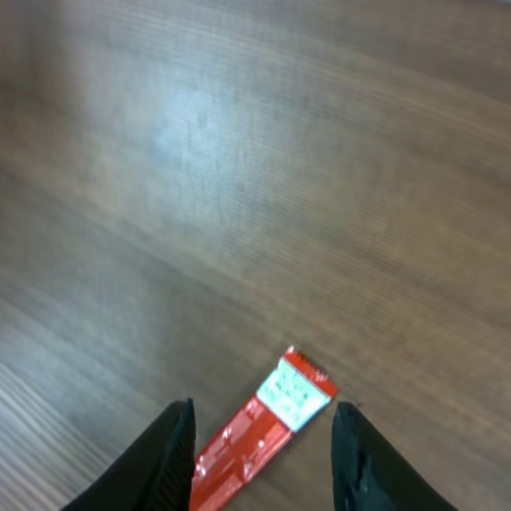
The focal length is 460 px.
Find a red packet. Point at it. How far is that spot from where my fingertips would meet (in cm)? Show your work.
Where the fingertips would meet: pixel (261, 423), depth ≈ 9.5 cm
Red packet: pixel (297, 391), depth ≈ 24.4 cm
Ahead = object depth - fingertip depth = 24.4 - 9.5 = 14.9 cm
Right of the fingertips ≈ 1.9 cm
Down from the fingertips ≈ 3.8 cm
Total distance = √(ahead² + right² + down²) = √(14.9² + 1.9² + 3.8²) = 15.5 cm
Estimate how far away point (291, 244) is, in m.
0.254
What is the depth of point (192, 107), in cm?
27.8
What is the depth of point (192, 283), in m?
0.271
